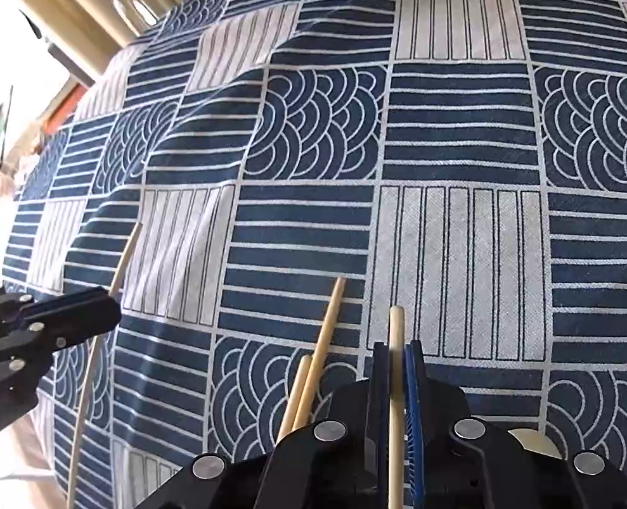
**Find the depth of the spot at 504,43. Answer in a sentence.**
Seen from the camera, the spot at 504,43 lies at a depth of 169 mm.

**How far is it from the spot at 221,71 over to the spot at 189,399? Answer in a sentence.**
The direct distance between the spot at 221,71 and the spot at 189,399 works out to 201 mm.

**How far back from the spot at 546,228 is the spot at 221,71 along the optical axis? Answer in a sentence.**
Behind the spot at 546,228, at a greater camera distance, sits the spot at 221,71, by 100 mm.

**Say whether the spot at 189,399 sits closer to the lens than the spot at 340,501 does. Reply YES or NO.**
NO.

